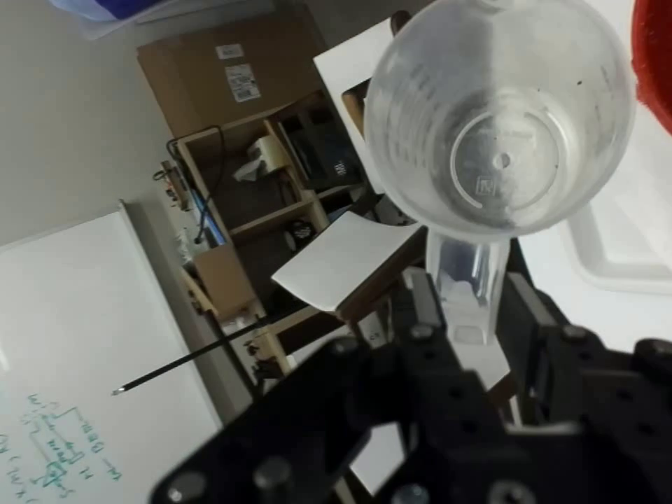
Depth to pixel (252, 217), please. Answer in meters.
The depth is 2.080 m.
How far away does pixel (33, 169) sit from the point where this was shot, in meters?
It's roughly 2.225 m from the lens.
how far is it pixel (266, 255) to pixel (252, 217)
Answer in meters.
~0.165 m
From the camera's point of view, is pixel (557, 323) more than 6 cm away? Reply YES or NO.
YES
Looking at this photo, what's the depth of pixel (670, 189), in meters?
Close to 0.389 m.
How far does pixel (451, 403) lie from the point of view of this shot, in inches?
I'd estimate 3.7 in.
